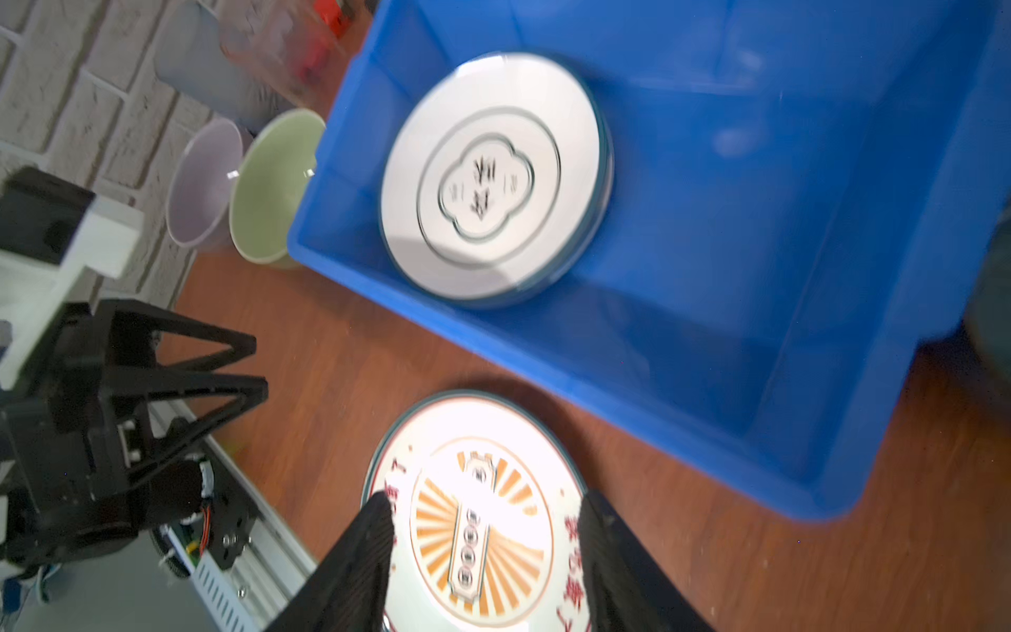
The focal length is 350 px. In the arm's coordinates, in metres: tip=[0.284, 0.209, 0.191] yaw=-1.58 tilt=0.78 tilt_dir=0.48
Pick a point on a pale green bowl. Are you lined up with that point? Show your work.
Pale green bowl: at (279, 165)
Where the gripper would land if lowered straight down: (590, 428)
Gap right in the picture ≈ -0.328 m
Gap up in the picture ≈ 0.268 m
Picture right, in the arm's axes = (cos(yaw), sin(yaw)) = (cos(-1.58), sin(-1.58)) = (-0.009, -1.000)
Picture up, in the arm's axes = (-sin(yaw), cos(yaw)) = (1.000, -0.009)
Move = gap right × picture right + gap up × picture up = -0.328 × (-0.009, -1.000) + 0.268 × (1.000, -0.009) = (0.271, 0.326) m
Target = tip + move = (0.284, 0.209) + (0.271, 0.326) = (0.555, 0.535) m
Length of the move = √(0.271² + 0.326²) = 0.424 m
Lined up (within 0.02 m)? 0.424 ≥ 0.02, so no
